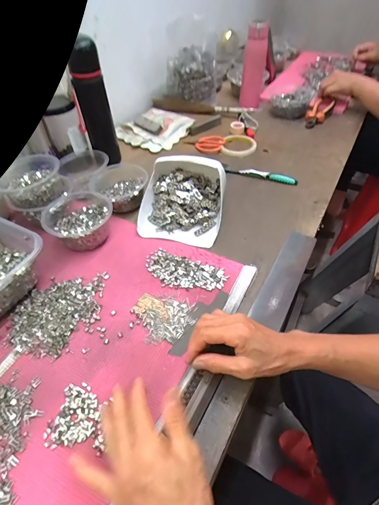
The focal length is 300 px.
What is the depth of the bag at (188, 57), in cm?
88.7
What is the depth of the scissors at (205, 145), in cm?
78.7
